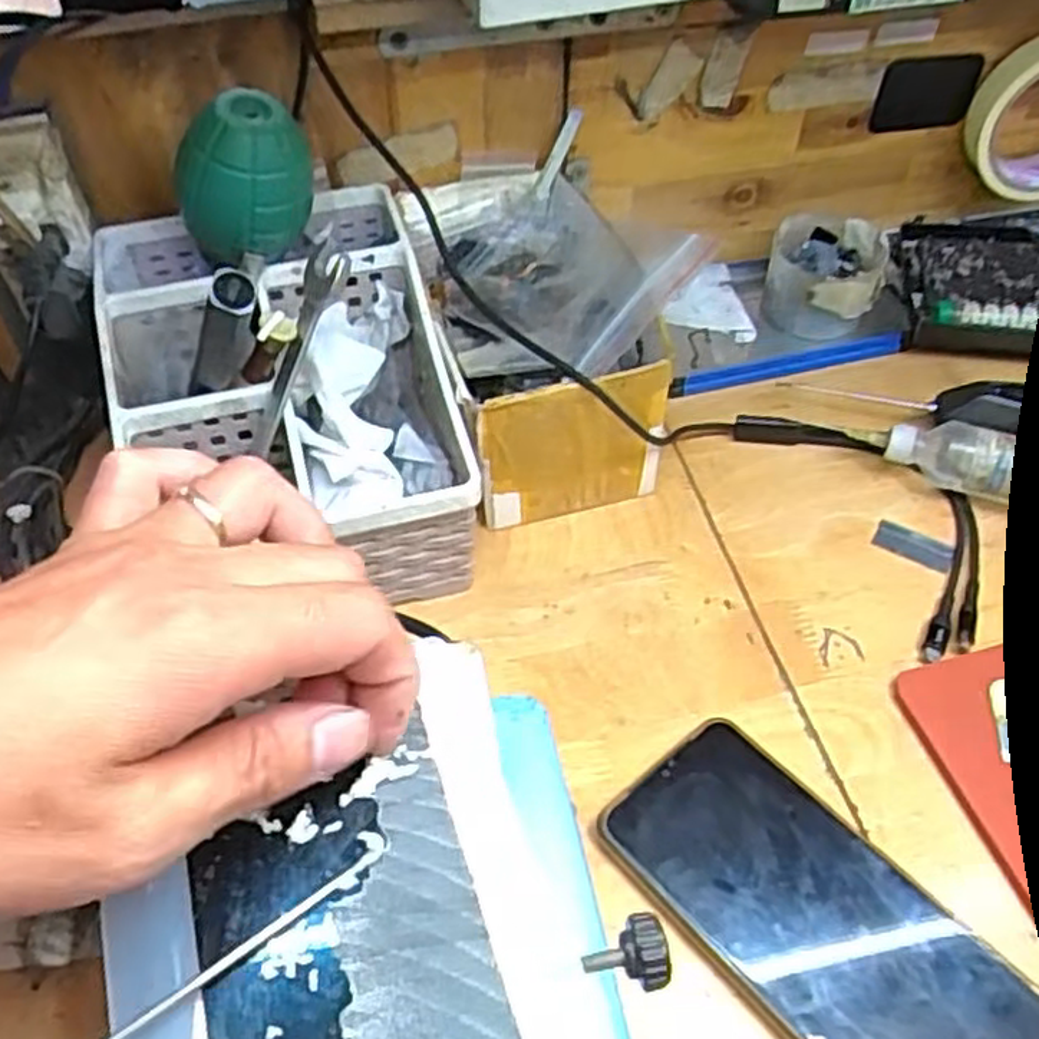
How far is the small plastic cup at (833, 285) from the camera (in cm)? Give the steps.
Opposite edges: (765, 276), (887, 276)
Actual size ≈ 7.4 cm
Apparent size = 887 − 765 = 122 px
Focal length ≈ 960 px
Depth = focal length × actual size ÷ apparent size = 960 × 7.4 ÷ 122 = 58.2 cm
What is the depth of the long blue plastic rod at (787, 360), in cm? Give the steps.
Opposite edges: (673, 387), (902, 342)
Actual size ≈ 13.7 cm
Apparent size = √((902 − 673)² + (387 − 342)²) = 233 px
Depth = focal length × actual size ÷ apparent size = 960 × 13.7 ÷ 233 = 56.4 cm
